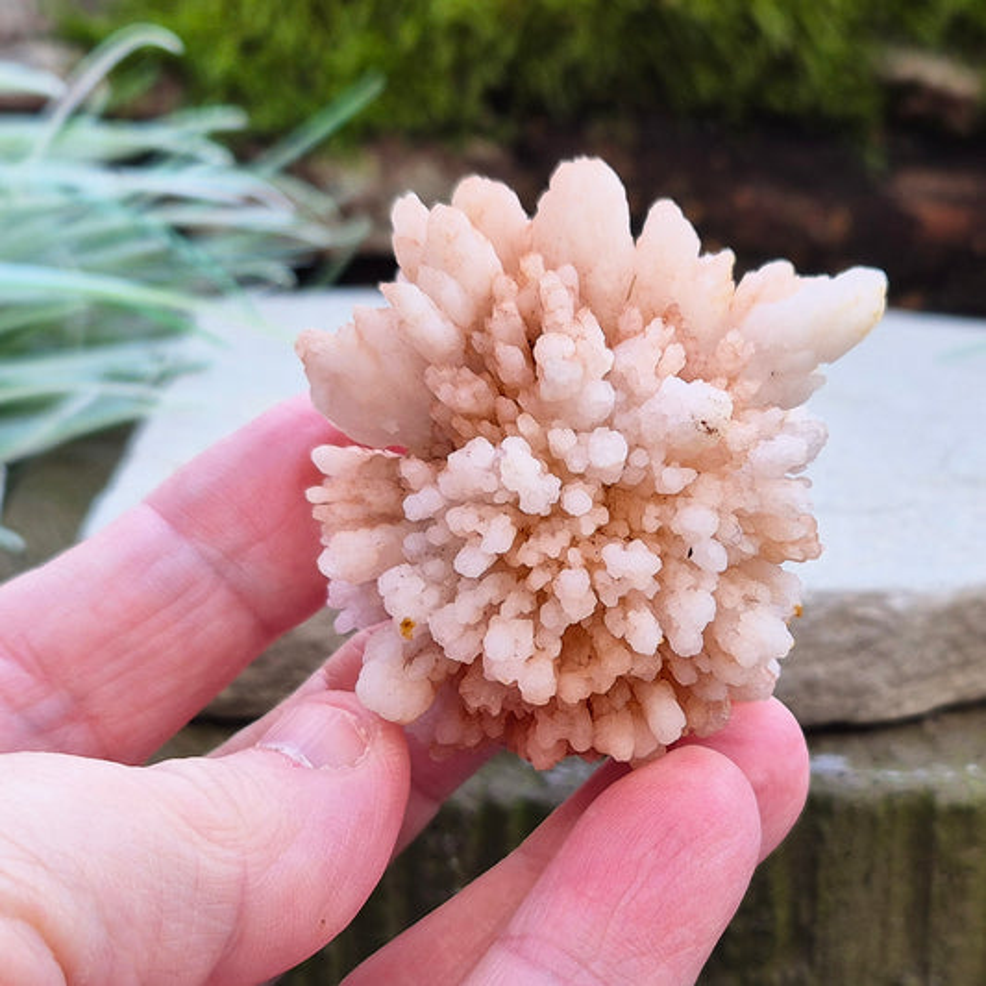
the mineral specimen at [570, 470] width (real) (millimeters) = 57
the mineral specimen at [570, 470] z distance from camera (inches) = 7
